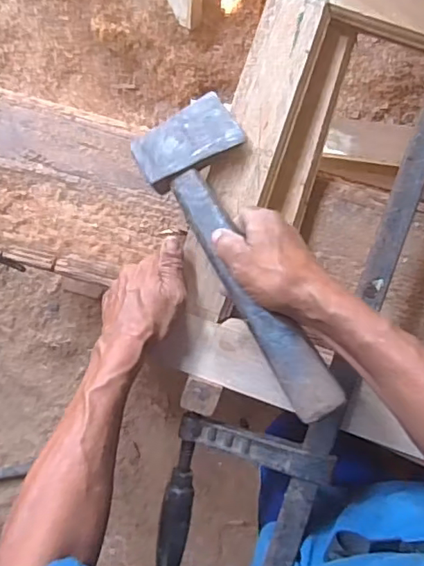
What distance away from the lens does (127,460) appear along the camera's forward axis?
52.69 inches

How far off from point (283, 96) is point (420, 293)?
0.276 metres

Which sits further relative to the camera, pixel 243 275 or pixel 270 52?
pixel 270 52

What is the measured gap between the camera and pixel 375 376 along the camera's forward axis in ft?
1.380

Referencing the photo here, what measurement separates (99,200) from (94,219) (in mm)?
24

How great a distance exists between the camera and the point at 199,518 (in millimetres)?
1352

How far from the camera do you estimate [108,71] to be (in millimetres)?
1240

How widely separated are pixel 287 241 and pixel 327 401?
5.39 inches

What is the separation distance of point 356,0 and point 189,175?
25.3 centimetres

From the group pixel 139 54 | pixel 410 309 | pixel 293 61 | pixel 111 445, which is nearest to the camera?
pixel 111 445

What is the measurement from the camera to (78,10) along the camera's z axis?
1.216 metres

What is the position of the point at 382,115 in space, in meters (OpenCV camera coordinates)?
(0.349, -0.344, 1.072)

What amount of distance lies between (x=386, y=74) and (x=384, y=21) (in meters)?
0.547

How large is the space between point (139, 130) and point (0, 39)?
0.847m

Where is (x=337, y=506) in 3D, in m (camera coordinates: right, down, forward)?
(0.140, 0.248, 0.611)

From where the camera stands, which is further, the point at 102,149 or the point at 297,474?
the point at 102,149

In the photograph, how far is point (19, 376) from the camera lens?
1.335 metres

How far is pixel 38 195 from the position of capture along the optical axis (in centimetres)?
65.5

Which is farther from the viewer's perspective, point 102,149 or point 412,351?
point 102,149

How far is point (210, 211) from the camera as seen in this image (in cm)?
52.2

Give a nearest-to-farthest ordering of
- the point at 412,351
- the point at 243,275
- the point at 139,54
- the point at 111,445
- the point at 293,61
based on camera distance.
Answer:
the point at 412,351 → the point at 243,275 → the point at 111,445 → the point at 293,61 → the point at 139,54

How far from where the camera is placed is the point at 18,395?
1.342 metres

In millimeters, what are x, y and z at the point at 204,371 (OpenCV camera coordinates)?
(-8, 92, 575)
